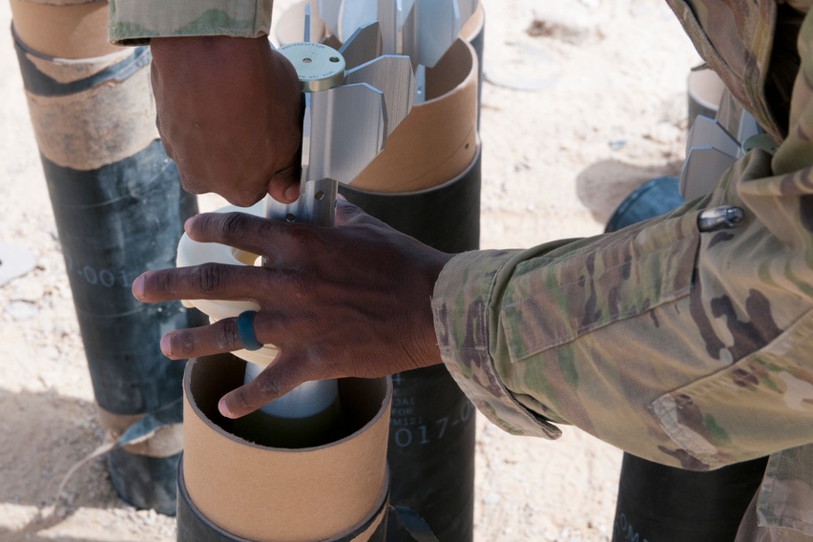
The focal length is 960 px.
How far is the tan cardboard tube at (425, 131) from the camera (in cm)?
185.4
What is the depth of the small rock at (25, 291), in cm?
358.8
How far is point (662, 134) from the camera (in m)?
4.707
